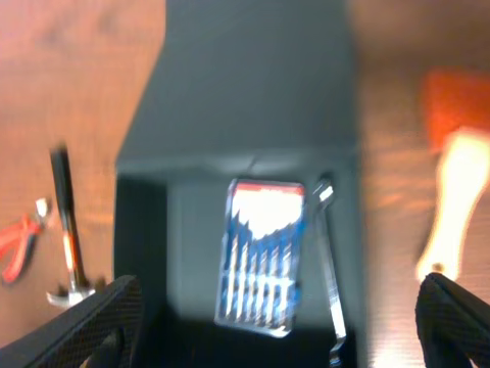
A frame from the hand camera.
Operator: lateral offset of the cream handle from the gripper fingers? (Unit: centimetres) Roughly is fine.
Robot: right by 17 centimetres
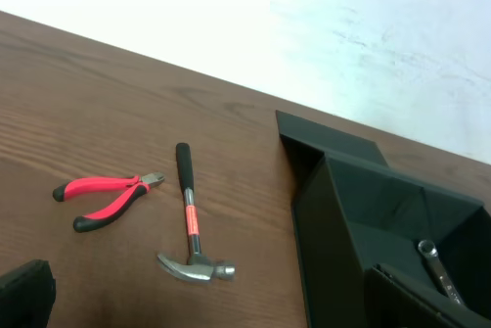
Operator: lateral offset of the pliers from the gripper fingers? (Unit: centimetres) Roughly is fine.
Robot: left by 7 centimetres
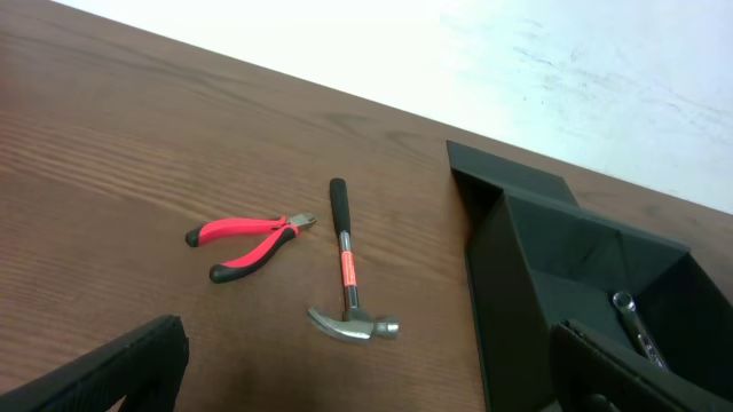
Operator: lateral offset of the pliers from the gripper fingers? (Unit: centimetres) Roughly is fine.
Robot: left by 7 centimetres
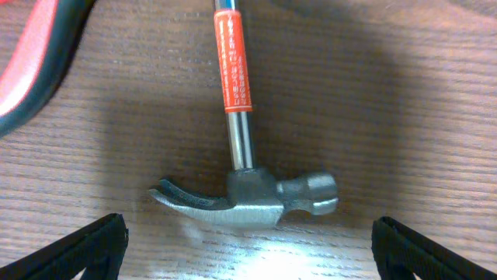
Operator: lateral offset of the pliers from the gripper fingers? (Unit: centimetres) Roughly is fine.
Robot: left by 7 centimetres
